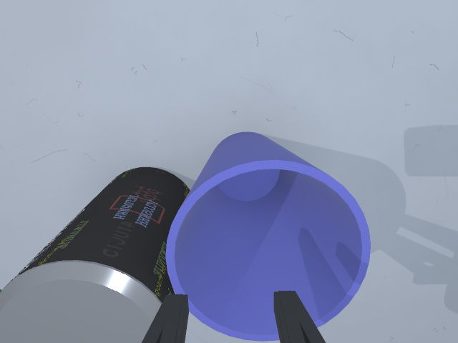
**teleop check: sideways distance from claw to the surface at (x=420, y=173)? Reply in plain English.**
My estimate is 5.2 inches right.

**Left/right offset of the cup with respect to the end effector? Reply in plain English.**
Should be 0.8 inches right.

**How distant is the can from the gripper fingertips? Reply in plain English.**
Estimated at 2.0 inches.

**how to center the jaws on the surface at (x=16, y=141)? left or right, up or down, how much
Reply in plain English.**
Needs 5.4 inches left and 0.3 inches up to point at the surface at (x=16, y=141).

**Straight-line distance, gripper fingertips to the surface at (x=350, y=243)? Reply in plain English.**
2.4 inches, roughly.

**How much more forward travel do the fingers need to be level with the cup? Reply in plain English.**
3.6 inches ahead.

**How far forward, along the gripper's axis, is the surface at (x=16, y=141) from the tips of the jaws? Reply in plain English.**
Still 5.7 inches.

